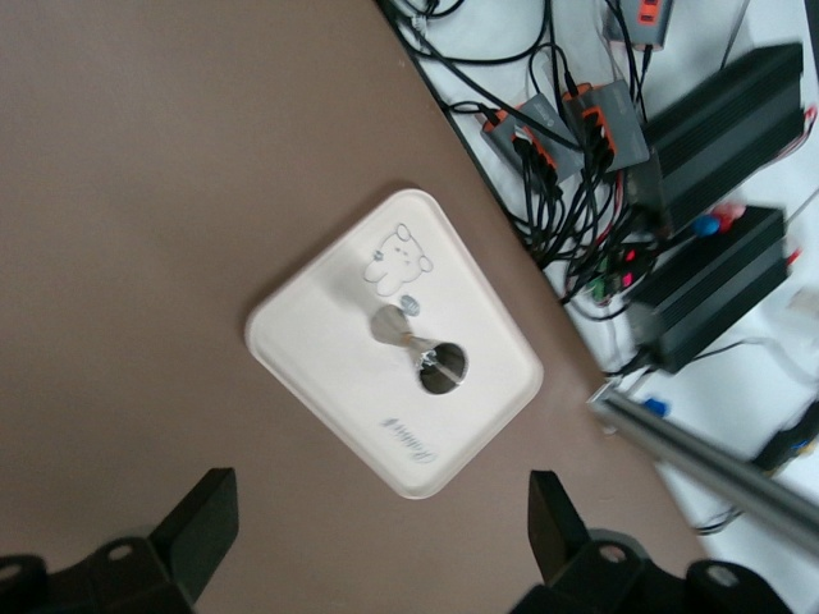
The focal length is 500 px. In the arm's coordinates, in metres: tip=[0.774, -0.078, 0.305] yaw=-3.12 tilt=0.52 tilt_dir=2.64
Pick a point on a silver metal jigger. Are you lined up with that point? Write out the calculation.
Silver metal jigger: at (439, 361)
Spot straight below the gripper: (242, 281)
Offset right in the picture ≈ 0.130 m
Offset up in the picture ≈ -0.058 m
Picture right, in the arm's axes = (cos(yaw), sin(yaw)) = (cos(-3.12), sin(-3.12)) = (-1.000, -0.022)
Picture up, in the arm's axes = (-sin(yaw), cos(yaw)) = (0.022, -1.000)
Move = offset right * picture right + offset up * picture up = 0.130 * (-1.000, -0.022) + (-0.058) * (0.022, -1.000) = (-0.131, 0.055) m
Target = tip + move = (0.774, -0.078) + (-0.131, 0.055) = (0.643, -0.023) m
Distance to move = sqrt((-0.131)^2 + 0.055^2) = 0.142 m
Lined up (within 0.02 m)? 0.142 >= 0.02, so no
